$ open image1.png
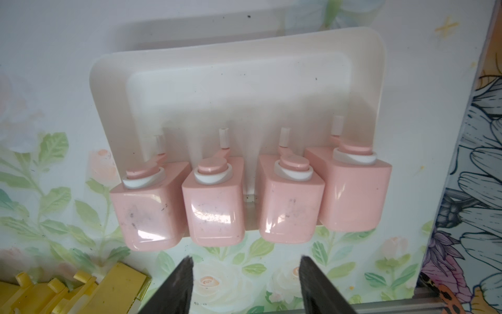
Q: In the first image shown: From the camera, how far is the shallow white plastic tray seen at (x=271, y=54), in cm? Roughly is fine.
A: 19 centimeters.
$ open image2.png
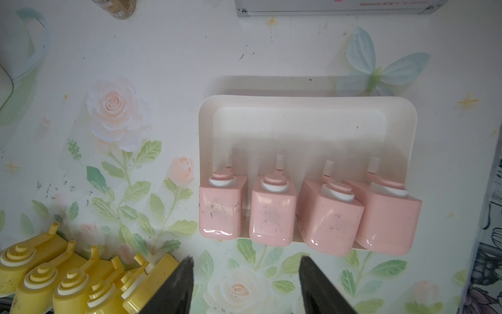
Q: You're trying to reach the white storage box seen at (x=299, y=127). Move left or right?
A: Right.
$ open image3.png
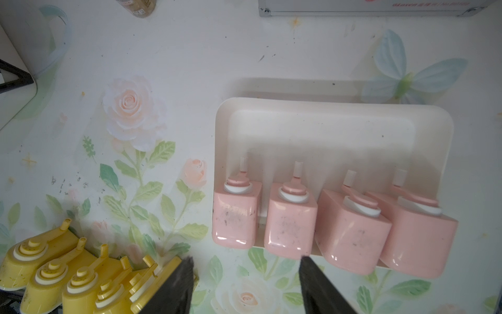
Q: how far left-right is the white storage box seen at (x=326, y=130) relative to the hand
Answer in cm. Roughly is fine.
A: Right 11 centimeters.
